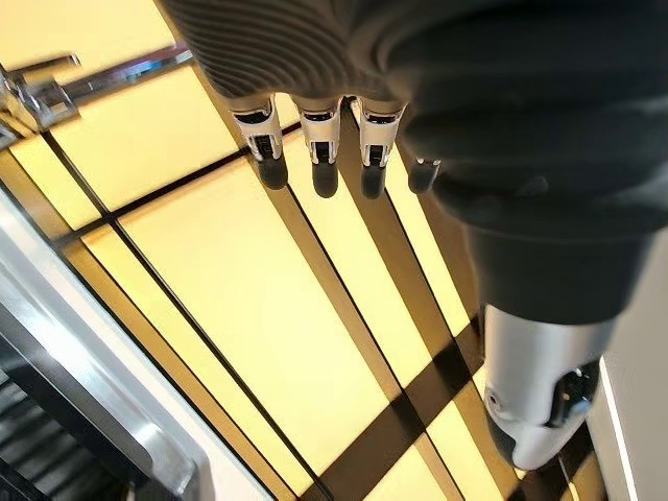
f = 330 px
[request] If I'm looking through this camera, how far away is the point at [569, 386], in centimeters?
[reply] 8 centimeters
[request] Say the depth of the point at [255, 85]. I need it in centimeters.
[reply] 8 centimeters
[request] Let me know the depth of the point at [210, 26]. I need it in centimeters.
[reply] 7 centimeters
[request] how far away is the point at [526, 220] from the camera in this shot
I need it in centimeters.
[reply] 6 centimeters
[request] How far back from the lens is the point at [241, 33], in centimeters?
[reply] 7 centimeters
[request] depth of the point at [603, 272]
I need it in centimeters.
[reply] 6 centimeters
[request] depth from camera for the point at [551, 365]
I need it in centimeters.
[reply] 8 centimeters
